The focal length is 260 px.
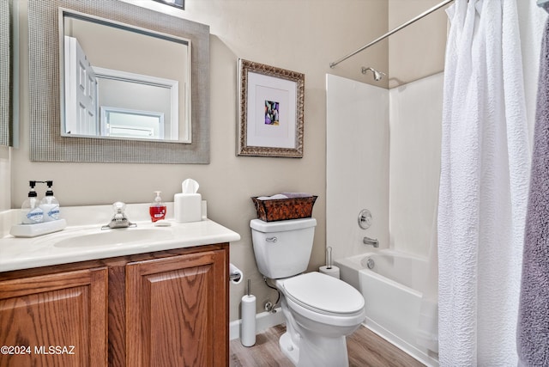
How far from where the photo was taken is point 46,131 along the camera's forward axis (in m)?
1.21

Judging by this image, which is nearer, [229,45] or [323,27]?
[229,45]

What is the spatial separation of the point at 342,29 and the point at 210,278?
211cm

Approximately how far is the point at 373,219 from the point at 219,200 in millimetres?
1392

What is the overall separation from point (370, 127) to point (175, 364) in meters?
2.10

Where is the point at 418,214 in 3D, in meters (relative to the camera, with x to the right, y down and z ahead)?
(1.18, 0.25, 2.17)

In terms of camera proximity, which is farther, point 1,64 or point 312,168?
point 312,168

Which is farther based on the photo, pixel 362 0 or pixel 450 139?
pixel 362 0

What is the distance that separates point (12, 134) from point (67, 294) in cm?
80

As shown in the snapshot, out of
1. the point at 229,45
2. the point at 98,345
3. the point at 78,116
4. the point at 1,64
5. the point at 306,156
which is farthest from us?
the point at 306,156

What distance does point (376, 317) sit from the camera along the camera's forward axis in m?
1.77

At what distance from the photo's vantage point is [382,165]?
236cm

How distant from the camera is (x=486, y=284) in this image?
107cm

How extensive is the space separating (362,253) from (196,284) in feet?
5.25

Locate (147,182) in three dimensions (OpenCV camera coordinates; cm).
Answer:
(-69, 0, 142)

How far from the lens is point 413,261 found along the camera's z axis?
2139 mm

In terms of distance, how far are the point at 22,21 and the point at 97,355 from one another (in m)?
1.42

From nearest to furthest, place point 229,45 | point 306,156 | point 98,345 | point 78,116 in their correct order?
point 98,345 < point 78,116 < point 229,45 < point 306,156

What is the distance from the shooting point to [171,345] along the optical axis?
976 mm

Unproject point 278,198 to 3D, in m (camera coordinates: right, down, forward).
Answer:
(0.02, 0.09, 1.69)

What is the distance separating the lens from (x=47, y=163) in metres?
1.22

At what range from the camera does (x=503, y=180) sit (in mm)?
1062

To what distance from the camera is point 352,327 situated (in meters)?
1.21
